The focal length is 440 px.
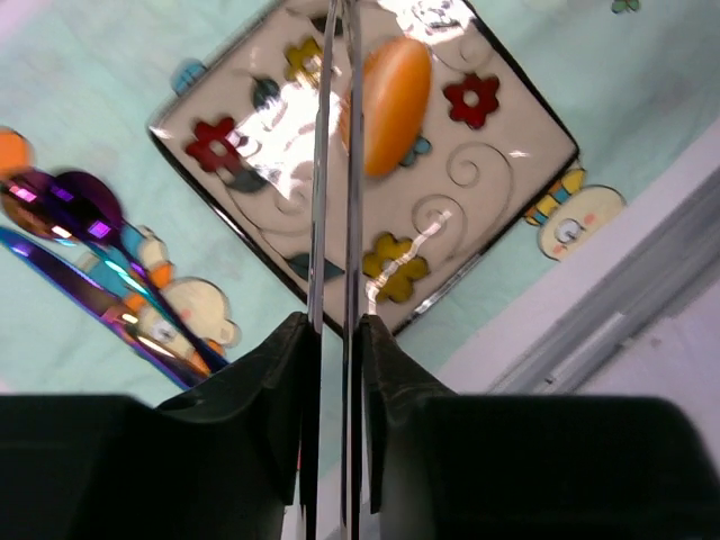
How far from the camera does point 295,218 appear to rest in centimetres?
29.6

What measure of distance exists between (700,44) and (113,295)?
18.21 inches

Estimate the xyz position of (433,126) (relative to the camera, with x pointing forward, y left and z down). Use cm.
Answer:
(30.3, -5.7, -10.2)

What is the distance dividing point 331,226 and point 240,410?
237mm

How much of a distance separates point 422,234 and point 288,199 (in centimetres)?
9.5

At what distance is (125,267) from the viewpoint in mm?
298

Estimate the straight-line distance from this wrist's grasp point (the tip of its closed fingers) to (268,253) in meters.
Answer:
0.152

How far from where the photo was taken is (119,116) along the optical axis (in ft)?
0.955

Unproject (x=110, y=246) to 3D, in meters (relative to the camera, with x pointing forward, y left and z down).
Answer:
(0.296, 0.162, -0.018)

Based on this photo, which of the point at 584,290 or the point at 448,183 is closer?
the point at 448,183

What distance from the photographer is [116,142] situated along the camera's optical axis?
0.958 feet

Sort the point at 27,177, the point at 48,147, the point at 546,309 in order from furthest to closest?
1. the point at 546,309
2. the point at 48,147
3. the point at 27,177

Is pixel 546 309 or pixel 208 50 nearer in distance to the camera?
pixel 208 50

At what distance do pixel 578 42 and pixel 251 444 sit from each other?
0.363 meters

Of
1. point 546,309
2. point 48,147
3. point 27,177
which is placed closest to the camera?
point 27,177

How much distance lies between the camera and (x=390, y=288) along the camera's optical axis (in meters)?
0.305

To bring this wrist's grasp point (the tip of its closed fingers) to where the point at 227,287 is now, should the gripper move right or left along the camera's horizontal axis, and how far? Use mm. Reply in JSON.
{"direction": "left", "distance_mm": 80}

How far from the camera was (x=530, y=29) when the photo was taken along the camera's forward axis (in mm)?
314

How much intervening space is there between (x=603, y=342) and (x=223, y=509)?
35.3 cm

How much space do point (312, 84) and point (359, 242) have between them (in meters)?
0.109

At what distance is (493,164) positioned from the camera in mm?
308

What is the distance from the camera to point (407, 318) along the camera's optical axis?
305mm

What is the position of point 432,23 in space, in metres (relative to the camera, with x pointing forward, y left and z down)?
(0.295, -0.055, -0.169)

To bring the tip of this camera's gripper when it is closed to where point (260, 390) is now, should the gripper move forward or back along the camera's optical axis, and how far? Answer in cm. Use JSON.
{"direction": "back", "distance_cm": 6.6}

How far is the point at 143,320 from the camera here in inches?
11.89

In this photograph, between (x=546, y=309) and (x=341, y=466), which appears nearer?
(x=341, y=466)

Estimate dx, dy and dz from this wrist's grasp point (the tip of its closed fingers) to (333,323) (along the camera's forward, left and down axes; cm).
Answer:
(15.1, 0.7, 1.7)
